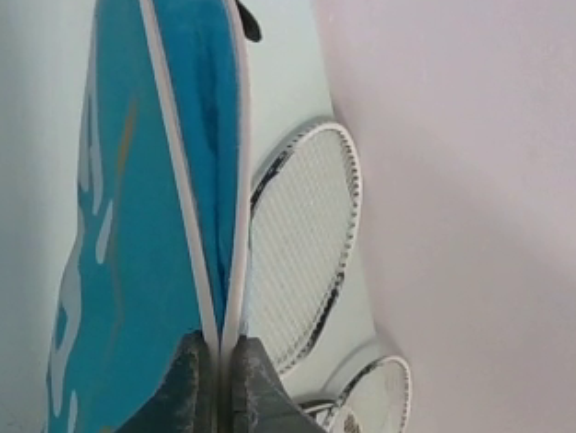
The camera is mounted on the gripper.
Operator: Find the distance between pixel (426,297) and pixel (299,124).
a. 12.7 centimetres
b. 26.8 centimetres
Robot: b
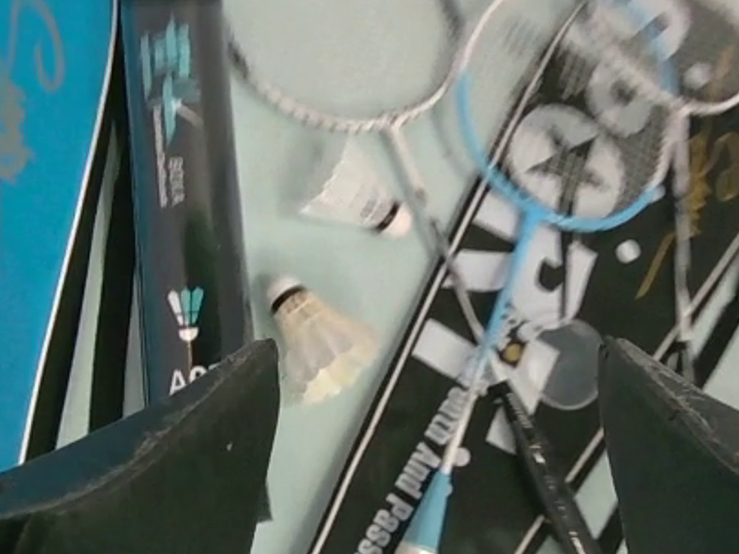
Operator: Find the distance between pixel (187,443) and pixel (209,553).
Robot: 2.1 centimetres
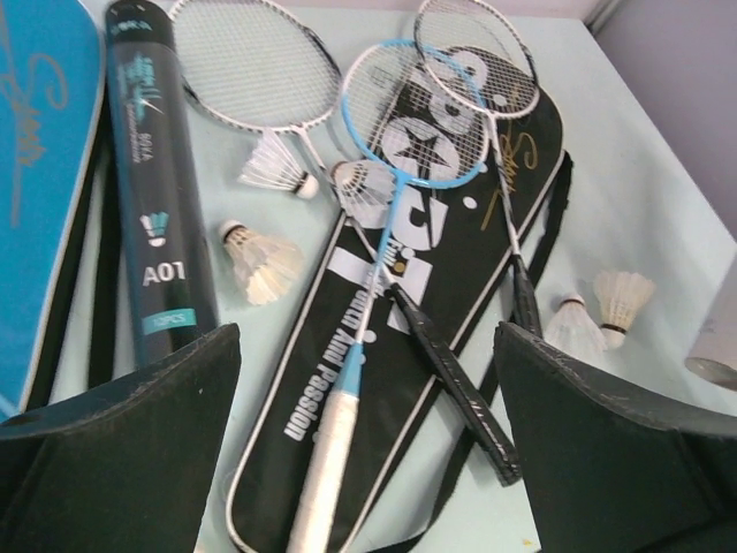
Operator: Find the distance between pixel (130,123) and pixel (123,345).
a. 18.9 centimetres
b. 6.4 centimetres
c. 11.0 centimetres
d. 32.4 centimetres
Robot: a
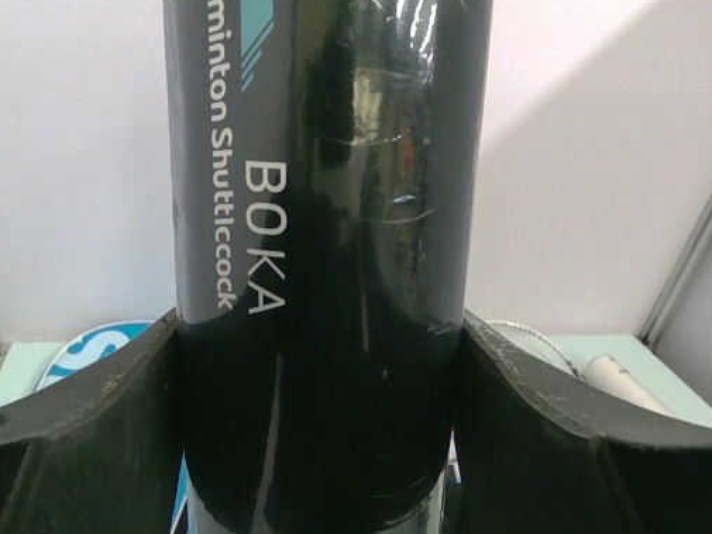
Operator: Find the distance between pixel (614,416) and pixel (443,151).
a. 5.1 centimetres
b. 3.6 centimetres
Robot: a
